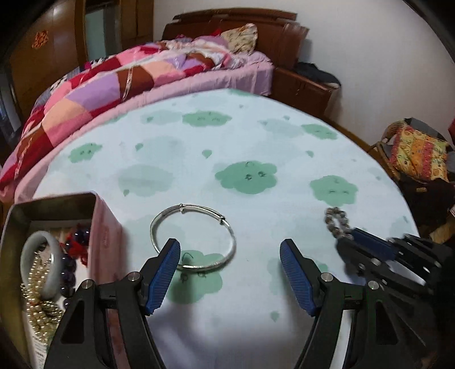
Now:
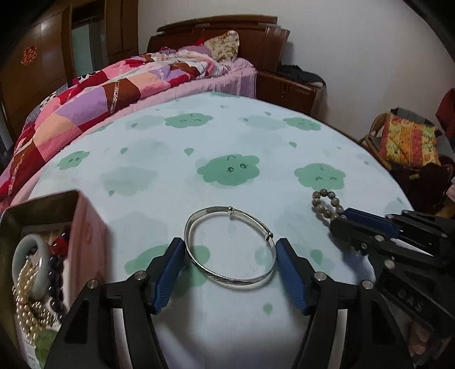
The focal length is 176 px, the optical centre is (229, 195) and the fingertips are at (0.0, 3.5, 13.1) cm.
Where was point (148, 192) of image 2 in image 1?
[165, 194]
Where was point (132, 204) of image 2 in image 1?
[147, 206]
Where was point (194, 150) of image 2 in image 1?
[213, 152]
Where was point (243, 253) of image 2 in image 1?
[256, 262]
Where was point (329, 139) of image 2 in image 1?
[344, 150]
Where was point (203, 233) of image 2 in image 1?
[219, 241]
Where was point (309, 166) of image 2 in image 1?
[324, 178]
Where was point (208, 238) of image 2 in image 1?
[224, 246]
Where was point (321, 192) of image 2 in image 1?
[333, 210]
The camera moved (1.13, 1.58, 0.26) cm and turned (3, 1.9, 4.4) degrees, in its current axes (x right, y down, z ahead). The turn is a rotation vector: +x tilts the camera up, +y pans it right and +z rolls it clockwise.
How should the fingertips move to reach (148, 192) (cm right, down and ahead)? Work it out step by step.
Same point in image 1: (165, 194)
Lens distortion: too large to triangulate
Depth ≈ 15.8 cm
Right of the camera ≈ -7.9 cm
Down from the camera ≈ -0.4 cm
From the fingertips = (right, down, depth) - fingertips = (-7.9, -0.4, 15.8) - (0.0, 3.5, 13.1) = (-7.9, -3.9, 2.7) cm
Would closing now pinch that exact spot? no
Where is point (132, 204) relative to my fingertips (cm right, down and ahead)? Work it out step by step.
Same point in image 1: (147, 206)
Lens distortion: noticeable, but triangulation still works here
Corrected for the turn = (147, 206) rotated by (-3, -1.9, -4.4) degrees = (141, 222)
Disparity in y = 222 - 204 = 18 px
Pixels from centre = 222 - 195 = 27 px
Depth = (focal length × move down - pixels from centre × move ahead) / disparity = (176 × 1.58 - 27 × 0.26) / 18 = (278.08 - 7.02) / 18 = 271.06 / 18 = 15.1 cm
Right of the camera ≈ -9.4 cm
Down from the camera ≈ 0.9 cm
From the fingertips = (right, down, depth) - fingertips = (-9.4, 0.9, 15.1) - (0.0, 3.5, 13.1) = (-9.4, -2.6, 2.0) cm
Would closing now pinch that exact spot? no
